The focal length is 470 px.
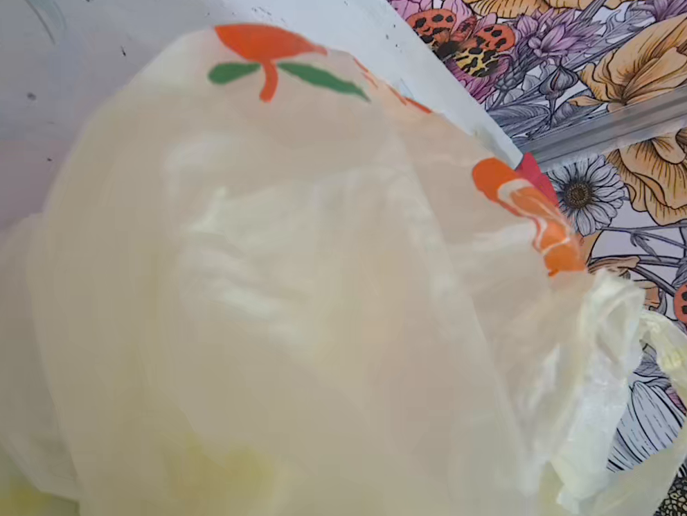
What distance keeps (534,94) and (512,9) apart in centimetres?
17.9

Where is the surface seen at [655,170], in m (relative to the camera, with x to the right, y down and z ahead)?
(0.451, -0.116, 0.705)

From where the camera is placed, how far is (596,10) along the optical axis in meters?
0.521

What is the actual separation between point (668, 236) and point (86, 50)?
0.749 metres

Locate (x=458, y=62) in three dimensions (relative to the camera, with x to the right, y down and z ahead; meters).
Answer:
(0.137, -0.219, 0.580)

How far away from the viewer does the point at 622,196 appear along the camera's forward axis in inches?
28.56

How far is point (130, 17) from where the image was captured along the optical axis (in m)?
0.219

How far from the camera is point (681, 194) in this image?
0.681 metres

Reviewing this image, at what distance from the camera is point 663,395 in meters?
0.657

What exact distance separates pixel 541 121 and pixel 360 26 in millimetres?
436

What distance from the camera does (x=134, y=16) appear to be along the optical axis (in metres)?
0.221

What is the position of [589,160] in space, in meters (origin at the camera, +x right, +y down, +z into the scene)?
(0.386, -0.142, 0.760)

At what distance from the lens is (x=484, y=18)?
514 millimetres

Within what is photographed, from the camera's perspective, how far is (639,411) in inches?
26.36

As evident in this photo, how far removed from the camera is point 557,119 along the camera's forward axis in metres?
0.730
